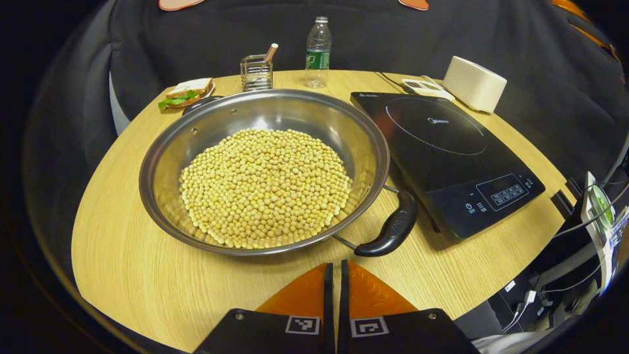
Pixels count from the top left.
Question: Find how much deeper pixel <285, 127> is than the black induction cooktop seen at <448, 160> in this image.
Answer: 6.5 centimeters

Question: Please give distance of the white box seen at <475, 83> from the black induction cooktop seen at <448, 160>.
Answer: 43.9 centimeters

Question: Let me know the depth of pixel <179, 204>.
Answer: 19.8 centimeters

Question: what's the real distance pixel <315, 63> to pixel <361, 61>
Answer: 32.8 centimeters

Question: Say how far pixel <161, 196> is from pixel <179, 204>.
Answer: 2.6 centimeters

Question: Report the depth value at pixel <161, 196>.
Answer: 17.8 centimeters

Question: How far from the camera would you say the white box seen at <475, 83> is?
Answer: 40.9 centimeters

